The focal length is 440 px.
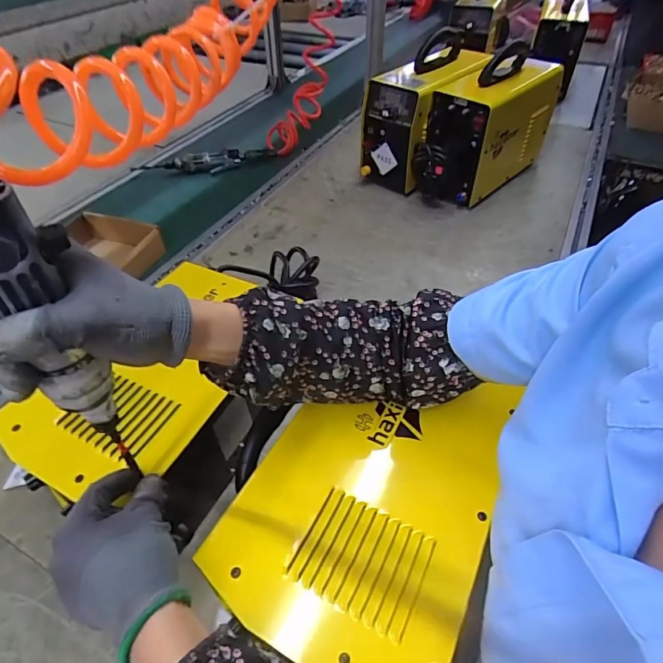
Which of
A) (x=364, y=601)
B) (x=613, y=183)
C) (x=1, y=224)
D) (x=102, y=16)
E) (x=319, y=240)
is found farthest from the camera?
(x=613, y=183)

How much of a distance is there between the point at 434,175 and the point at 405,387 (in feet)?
2.009

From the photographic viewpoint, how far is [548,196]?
0.979 m

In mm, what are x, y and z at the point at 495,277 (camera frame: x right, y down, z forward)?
(294, -98, 791)

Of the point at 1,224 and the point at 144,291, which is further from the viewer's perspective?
the point at 144,291

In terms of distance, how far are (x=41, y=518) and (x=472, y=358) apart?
19.60 inches

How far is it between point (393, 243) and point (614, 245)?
2.024ft

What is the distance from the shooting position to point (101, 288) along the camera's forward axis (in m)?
0.248

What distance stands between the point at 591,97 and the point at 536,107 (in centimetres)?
107.3

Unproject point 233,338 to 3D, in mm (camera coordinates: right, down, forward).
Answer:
(-70, 5, 314)

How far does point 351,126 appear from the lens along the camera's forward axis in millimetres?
1242

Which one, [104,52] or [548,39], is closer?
[104,52]

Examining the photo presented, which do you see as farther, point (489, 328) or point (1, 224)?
point (489, 328)

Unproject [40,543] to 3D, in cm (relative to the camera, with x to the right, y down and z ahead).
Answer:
(-31.7, 23.0, 47.9)

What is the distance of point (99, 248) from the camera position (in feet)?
2.897

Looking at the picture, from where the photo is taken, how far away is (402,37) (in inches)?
73.74

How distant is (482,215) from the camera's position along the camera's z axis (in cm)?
92.2

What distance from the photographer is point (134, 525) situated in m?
0.311

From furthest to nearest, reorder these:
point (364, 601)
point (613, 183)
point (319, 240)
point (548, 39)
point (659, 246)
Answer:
1. point (548, 39)
2. point (613, 183)
3. point (319, 240)
4. point (364, 601)
5. point (659, 246)

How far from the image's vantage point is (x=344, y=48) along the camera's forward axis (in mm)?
1936

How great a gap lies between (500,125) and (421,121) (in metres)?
0.149

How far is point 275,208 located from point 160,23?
0.379 metres

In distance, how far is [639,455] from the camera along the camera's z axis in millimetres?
189
